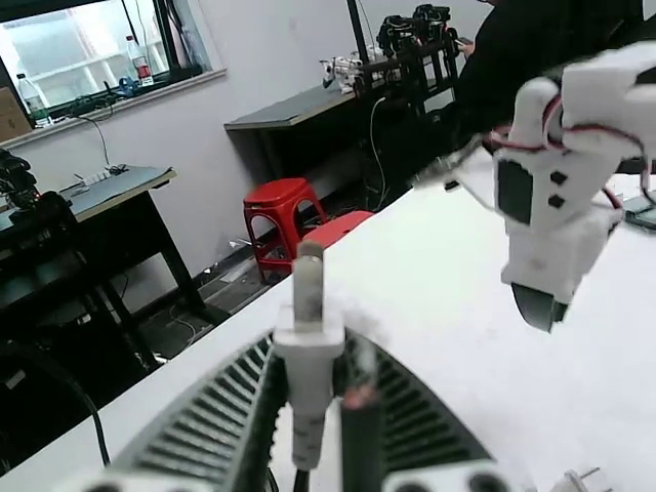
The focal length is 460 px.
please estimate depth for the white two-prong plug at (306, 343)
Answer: 11.2 cm
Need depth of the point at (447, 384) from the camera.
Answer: 38.2 cm
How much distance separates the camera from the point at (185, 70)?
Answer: 215.4 cm
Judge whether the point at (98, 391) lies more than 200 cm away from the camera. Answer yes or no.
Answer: no
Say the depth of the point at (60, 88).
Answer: 188.2 cm
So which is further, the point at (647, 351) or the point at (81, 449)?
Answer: the point at (81, 449)
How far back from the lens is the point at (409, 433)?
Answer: 8.6 cm
